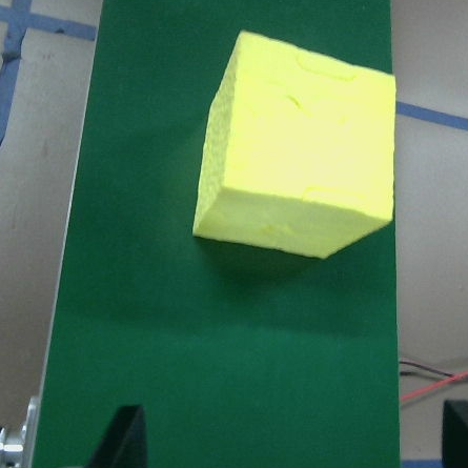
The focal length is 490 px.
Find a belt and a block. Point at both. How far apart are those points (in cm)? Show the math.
Belt: at (231, 354), depth ~ 20.4 cm
Block: at (296, 145), depth ~ 16.5 cm
Offset in the image plane ~ 8.4 cm
Depth offset = 20.4 - 16.5 = 3.9 cm
Straight-line distance = sqrt(offset in the image plane**2 + depth offset**2) = sqrt(8.4**2 + 3.9**2) = 9.3 cm
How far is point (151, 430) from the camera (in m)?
0.189
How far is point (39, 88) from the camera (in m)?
0.278
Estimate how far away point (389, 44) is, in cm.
26.4
